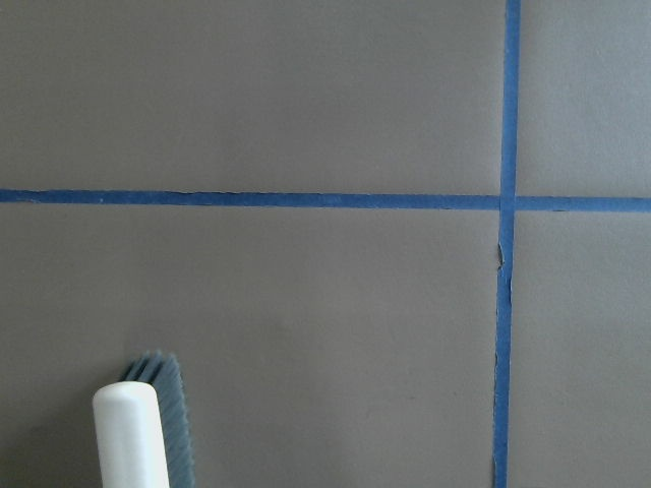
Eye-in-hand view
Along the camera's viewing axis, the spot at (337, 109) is 330 mm out.
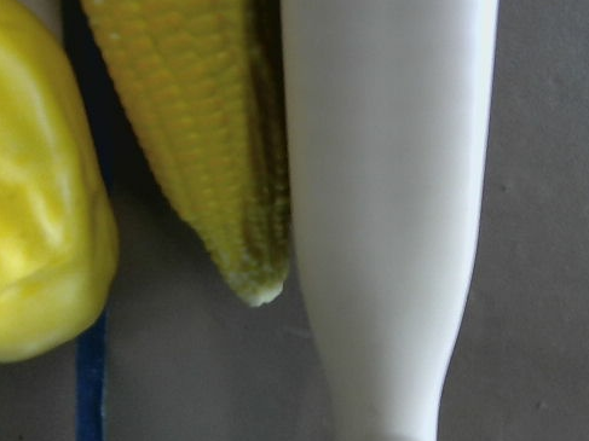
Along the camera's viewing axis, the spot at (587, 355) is 204 mm out.
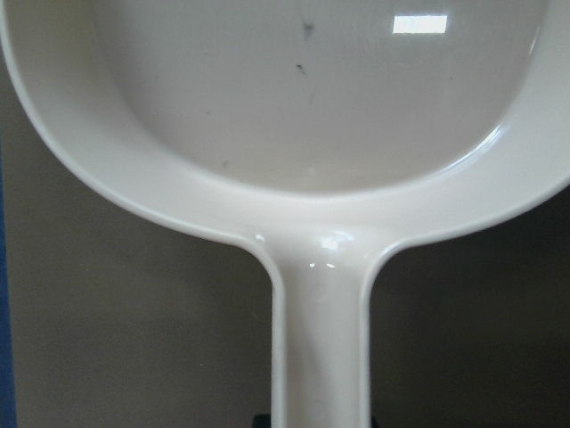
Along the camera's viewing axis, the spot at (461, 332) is 207 mm out.
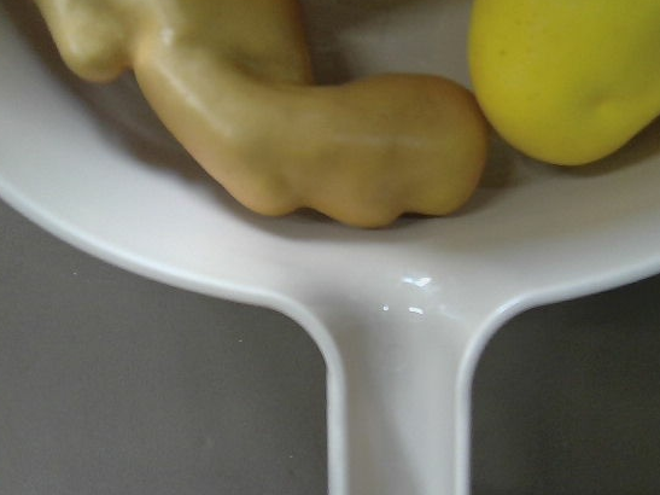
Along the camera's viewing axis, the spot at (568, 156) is 135 mm out.
